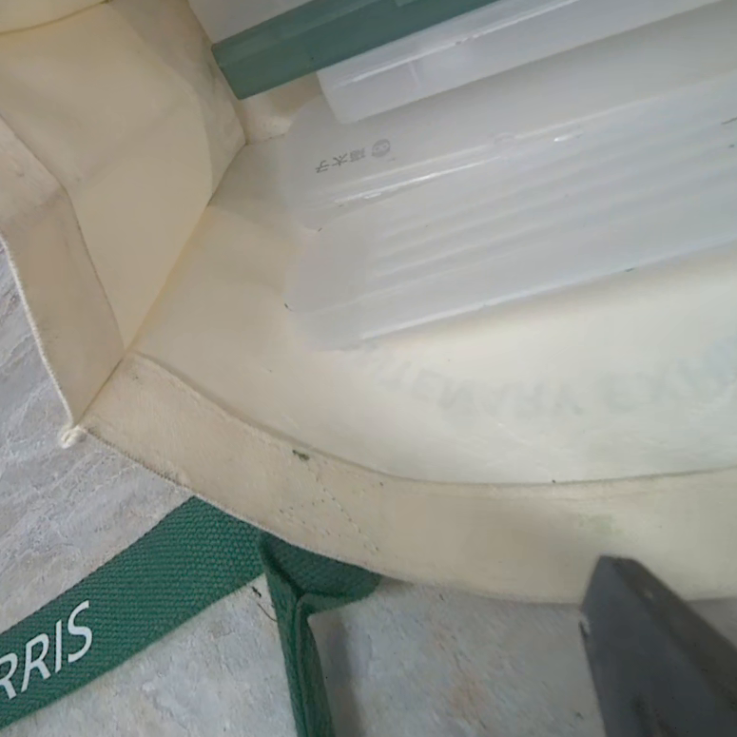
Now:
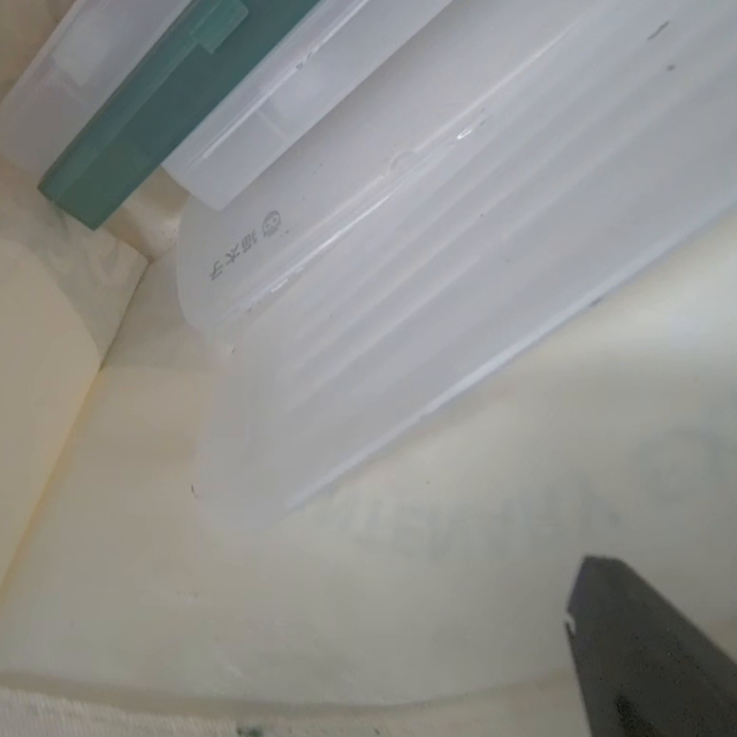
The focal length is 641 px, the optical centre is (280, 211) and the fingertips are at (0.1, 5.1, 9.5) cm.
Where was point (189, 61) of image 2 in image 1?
[378, 5]
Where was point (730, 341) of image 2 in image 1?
[691, 331]
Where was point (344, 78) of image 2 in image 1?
[485, 65]
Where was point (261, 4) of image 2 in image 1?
out of view
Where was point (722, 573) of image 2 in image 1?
[637, 453]
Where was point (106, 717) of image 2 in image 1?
[214, 409]
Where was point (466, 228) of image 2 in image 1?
[544, 202]
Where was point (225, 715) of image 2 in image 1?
[286, 440]
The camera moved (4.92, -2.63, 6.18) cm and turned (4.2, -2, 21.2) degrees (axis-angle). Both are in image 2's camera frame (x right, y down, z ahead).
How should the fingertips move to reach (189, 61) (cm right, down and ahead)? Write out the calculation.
In image 1: (378, 5)
Lens distortion: small
Corrected for the turn = (378, 5) rotated by (-4.2, 2, -21.2) degrees = (327, 29)
Disparity in x = 327 - 189 = 138 px
Pixels from centre = 327 - 280 = 47 px
Depth = (focal length · move right - pixels from centre · move ahead) / disparity = (641 · 4.92 - 47 · 6.18) / 138 = (3153.72 - 290.46) / 138 = 2863.26 / 138 = 20.7 cm
Right of the camera ≈ -2.9 cm
Down from the camera ≈ -4.5 cm
Offset = (right, down, depth) - fingertips = (-2.9, -4.5, 20.7) - (0.1, 5.1, 9.5) = (-3.0, -9.6, 11.2) cm
Between the fingers? no
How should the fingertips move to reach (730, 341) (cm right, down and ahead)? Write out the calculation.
In image 1: (691, 331)
Lens distortion: small
Corrected for the turn = (691, 331) rotated by (-4.2, 2, -21.2) degrees = (751, 216)
Disparity in y = 216 - 341 = -125 px
Pixels from centre = 216 - 211 = 5 px
Depth = (focal length · move down - pixels from centre · move ahead) / disparity = (641 · (-2.63) - 5 · 6.18) / (-125) = (-1685.83 - 30.9) / (-125) = -1716.73 / (-125) = 13.7 cm
Right of the camera ≈ 9.6 cm
Down from the camera ≈ 2.6 cm
Offset = (right, down, depth) - fingertips = (9.6, 2.6, 13.7) - (0.1, 5.1, 9.5) = (9.5, -2.5, 4.2) cm
Between the fingers? no
